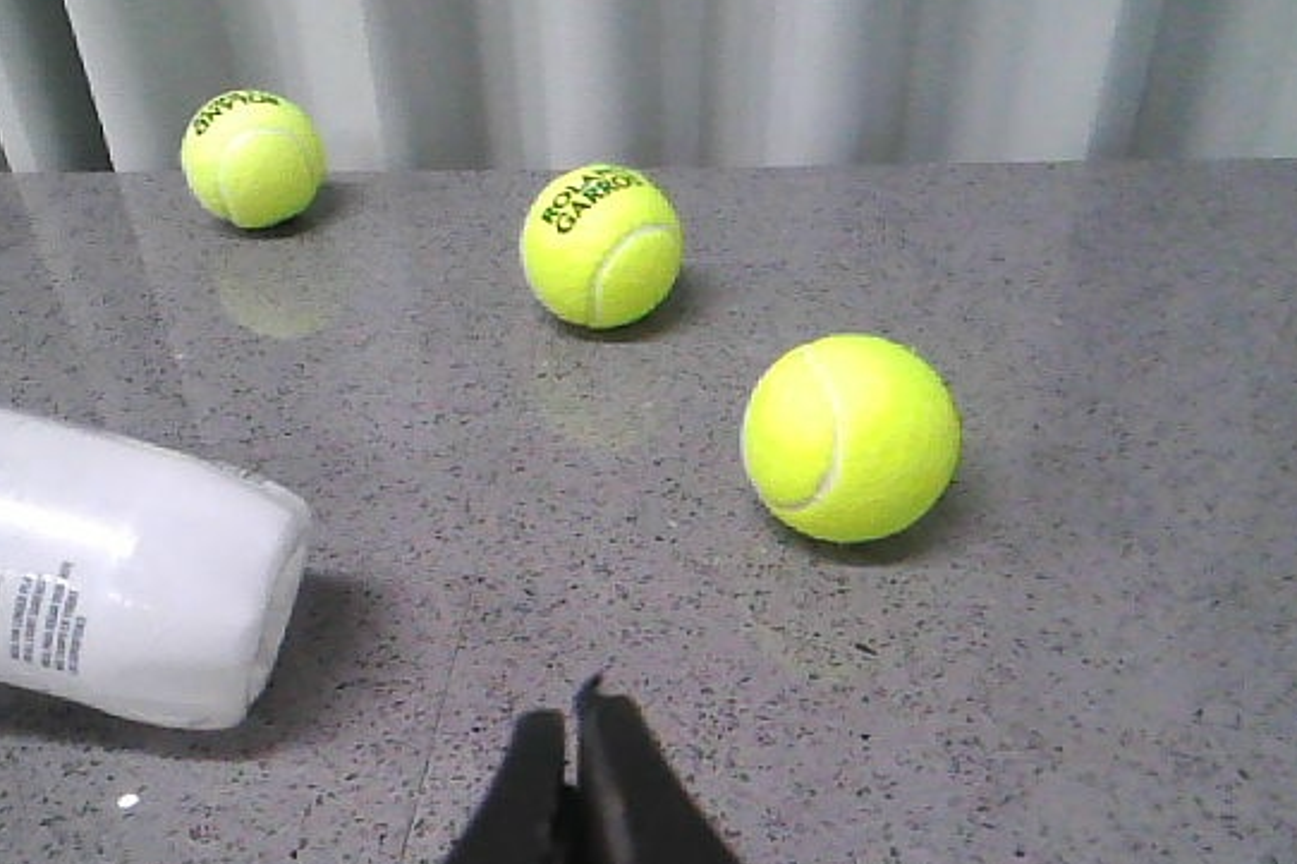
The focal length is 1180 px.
- true width of the tennis ball located at (848, 432) (cm): 6.5
- the tennis ball located at (848, 432) observed depth (cm): 34.9
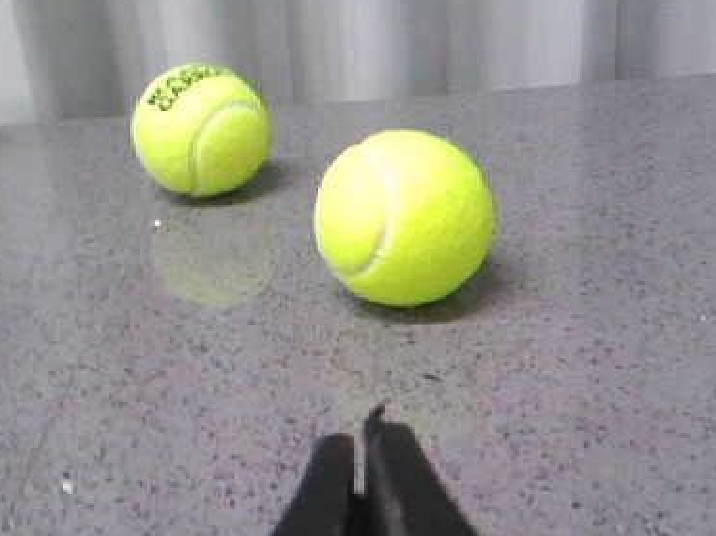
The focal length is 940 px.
- the tennis ball located at (402, 221) observed depth (cm): 32.4
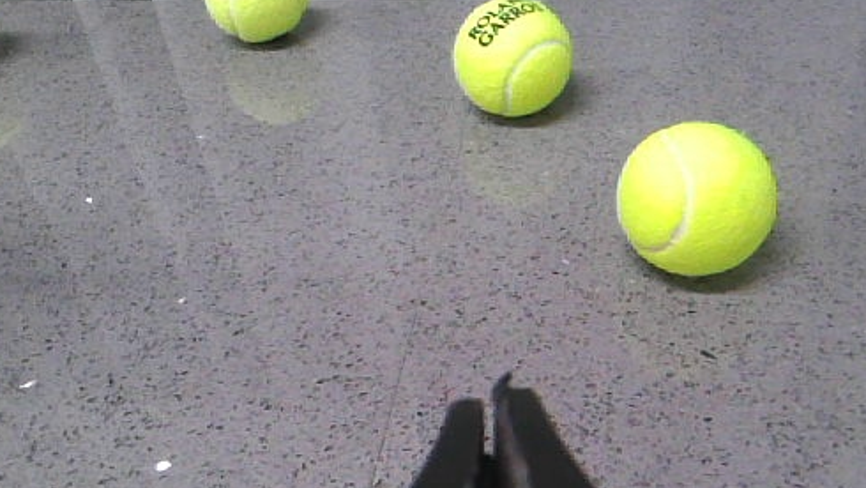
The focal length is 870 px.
- the tennis ball located at (698, 197) observed depth (cm): 34.9
